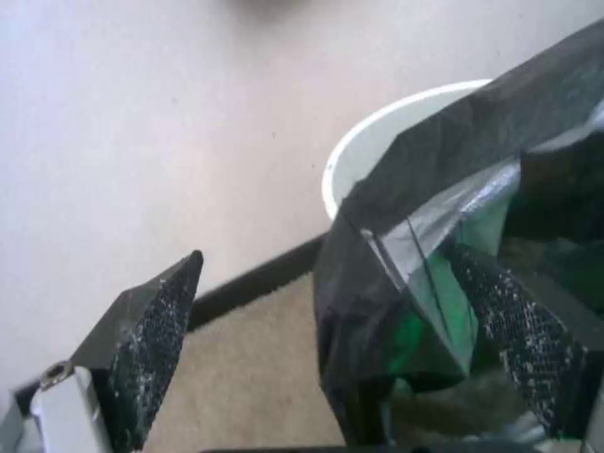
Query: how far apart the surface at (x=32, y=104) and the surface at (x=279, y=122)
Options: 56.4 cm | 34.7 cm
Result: 34.7 cm
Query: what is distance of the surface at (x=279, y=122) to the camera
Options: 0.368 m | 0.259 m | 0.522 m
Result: 0.522 m
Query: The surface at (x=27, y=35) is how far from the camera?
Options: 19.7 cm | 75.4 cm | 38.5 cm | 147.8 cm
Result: 38.5 cm
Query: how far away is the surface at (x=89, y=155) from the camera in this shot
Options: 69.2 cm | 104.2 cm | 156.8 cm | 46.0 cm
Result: 46.0 cm
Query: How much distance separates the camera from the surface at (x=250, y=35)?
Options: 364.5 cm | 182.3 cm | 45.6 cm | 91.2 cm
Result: 45.6 cm
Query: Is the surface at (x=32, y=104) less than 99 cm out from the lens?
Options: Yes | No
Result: Yes
